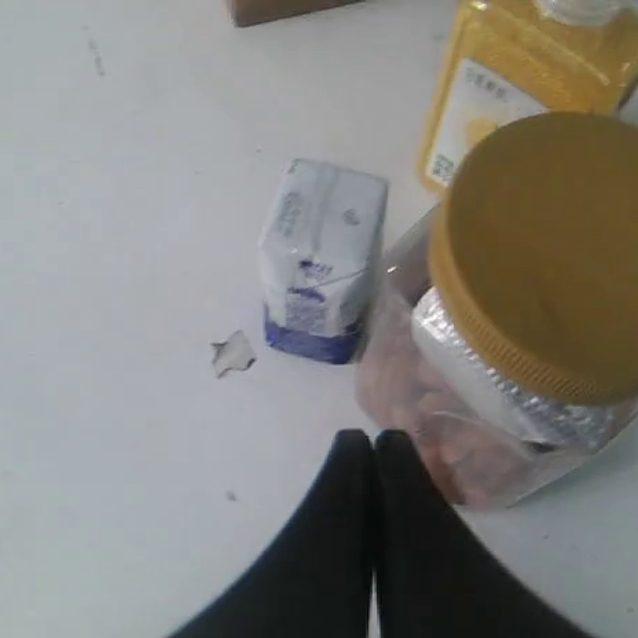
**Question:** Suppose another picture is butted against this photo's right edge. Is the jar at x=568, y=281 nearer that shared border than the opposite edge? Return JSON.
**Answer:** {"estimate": "yes"}

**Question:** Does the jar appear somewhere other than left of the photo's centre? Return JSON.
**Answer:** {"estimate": "yes"}

